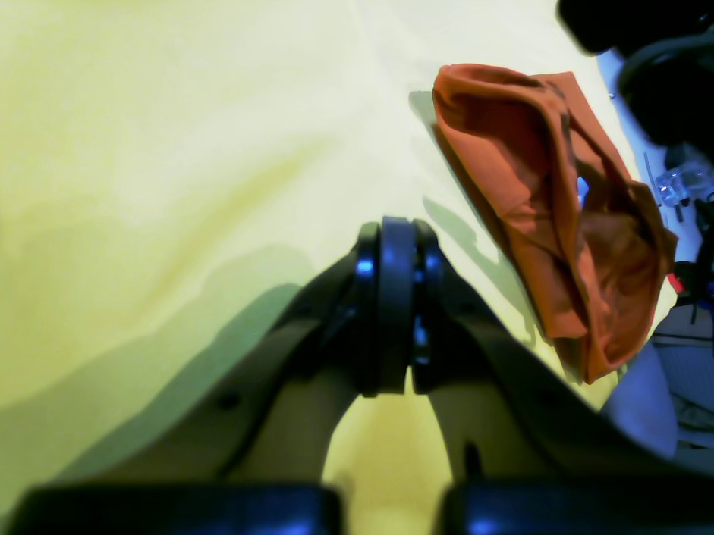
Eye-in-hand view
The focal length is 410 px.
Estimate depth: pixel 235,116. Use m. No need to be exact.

0.15 meters

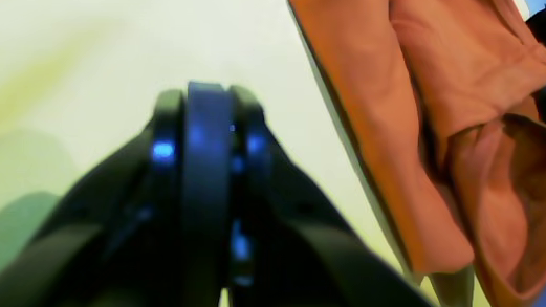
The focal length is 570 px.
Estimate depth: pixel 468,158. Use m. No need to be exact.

0.31 meters

